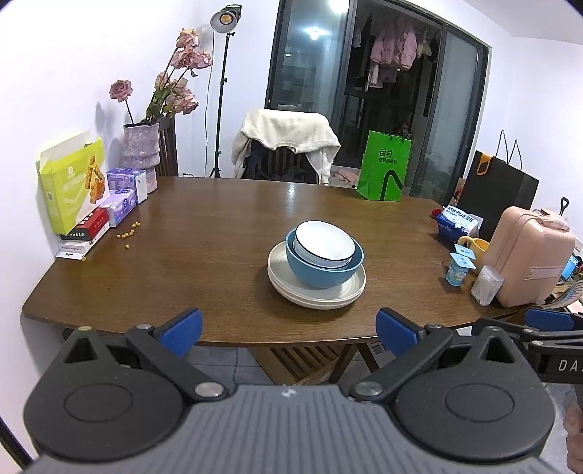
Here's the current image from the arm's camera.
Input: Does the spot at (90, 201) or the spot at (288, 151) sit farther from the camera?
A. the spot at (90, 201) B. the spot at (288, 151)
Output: B.
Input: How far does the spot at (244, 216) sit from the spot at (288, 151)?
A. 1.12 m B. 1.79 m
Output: A.
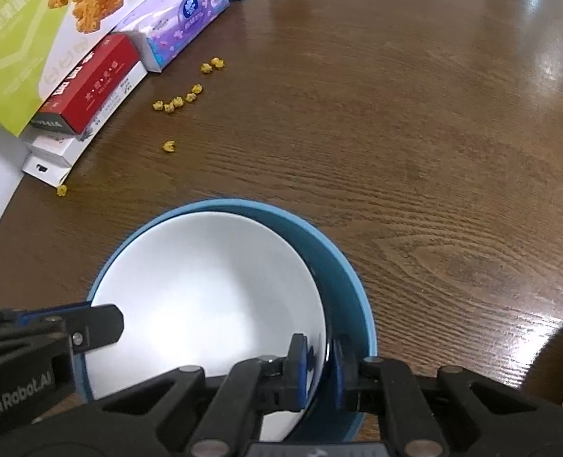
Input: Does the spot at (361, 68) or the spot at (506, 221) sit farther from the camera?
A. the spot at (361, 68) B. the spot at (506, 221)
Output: A.
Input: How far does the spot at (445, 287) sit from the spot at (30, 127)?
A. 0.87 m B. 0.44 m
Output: B.
